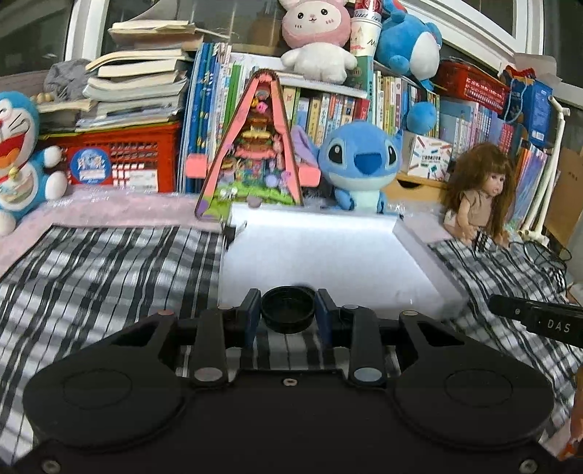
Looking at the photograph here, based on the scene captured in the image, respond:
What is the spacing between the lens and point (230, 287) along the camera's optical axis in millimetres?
288

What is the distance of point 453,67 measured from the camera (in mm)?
511

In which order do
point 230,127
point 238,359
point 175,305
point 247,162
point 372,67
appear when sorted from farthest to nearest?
point 372,67, point 247,162, point 230,127, point 175,305, point 238,359

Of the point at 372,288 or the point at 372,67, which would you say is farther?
the point at 372,67

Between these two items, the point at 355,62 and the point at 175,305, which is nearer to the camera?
the point at 175,305

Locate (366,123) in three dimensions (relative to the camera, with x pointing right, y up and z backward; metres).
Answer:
(0.131, 0.180, -0.427)

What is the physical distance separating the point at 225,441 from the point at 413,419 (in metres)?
0.04

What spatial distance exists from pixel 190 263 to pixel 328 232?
218 mm

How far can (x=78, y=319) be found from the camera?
202 millimetres

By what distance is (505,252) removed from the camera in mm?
455

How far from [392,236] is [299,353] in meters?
0.30

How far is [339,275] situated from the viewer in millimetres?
340

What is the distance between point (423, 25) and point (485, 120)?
294mm

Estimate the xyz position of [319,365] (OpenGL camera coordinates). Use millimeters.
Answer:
(26, -121, -221)

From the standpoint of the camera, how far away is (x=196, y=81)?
40.7 centimetres

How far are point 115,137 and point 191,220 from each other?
0.23 metres

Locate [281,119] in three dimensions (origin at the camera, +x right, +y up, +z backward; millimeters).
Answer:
(-11, 156, -364)

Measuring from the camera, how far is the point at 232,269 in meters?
0.32

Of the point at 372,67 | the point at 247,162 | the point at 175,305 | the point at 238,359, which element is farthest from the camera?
the point at 372,67

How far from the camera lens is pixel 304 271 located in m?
0.34

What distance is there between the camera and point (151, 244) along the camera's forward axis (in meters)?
0.33

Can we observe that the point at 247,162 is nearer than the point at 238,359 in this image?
No

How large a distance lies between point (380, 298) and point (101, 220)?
42.1 centimetres
